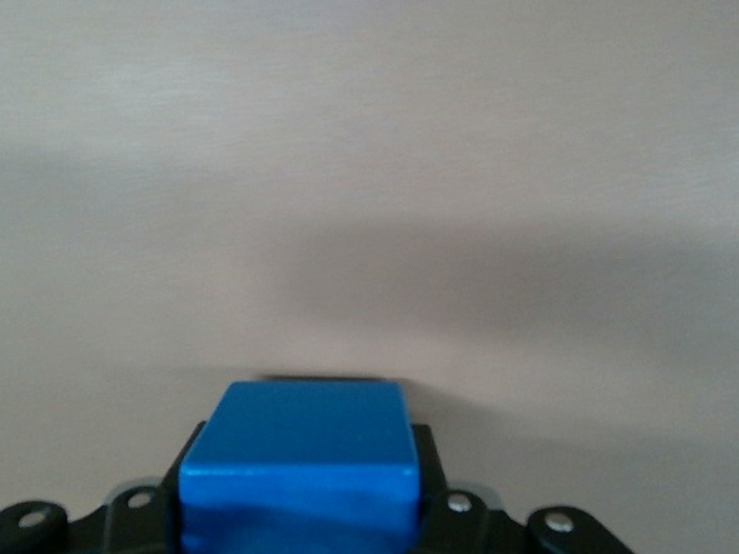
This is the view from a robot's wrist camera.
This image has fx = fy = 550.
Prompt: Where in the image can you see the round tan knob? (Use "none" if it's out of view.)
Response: none

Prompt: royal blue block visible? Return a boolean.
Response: True

